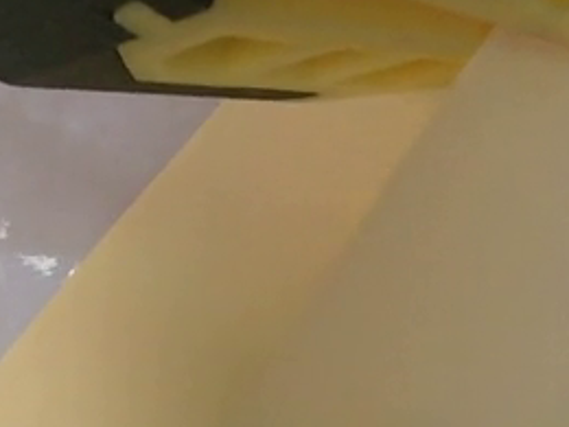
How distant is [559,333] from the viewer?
121 mm

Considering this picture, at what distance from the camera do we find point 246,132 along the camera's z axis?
146mm

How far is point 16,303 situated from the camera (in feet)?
0.449

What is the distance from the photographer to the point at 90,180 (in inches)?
5.54

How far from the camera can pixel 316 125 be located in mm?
149
